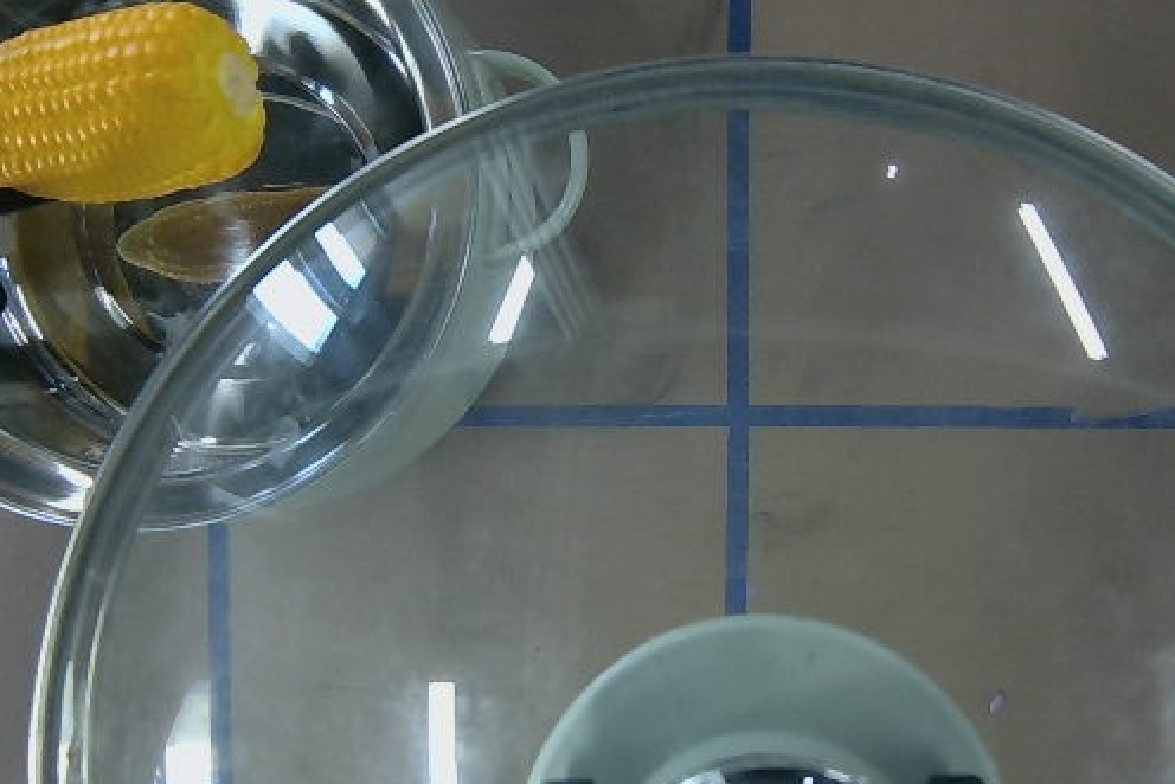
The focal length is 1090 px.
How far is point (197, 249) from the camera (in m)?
0.44
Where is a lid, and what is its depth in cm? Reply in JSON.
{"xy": [875, 356], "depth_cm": 49.4}
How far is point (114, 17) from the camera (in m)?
0.31
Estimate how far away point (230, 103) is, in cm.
31.4
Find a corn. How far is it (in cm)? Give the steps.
Location: (133, 103)
Endpoints: (67, 22), (97, 202)
Size in the image = √((97 − 67)² + (202 − 22)²) = 182 px
Actual size ≈ 5.0 cm
Distance from the camera = focal length × actual size / size in the image = 1090 × 5.0 / 182 = 29.9 cm
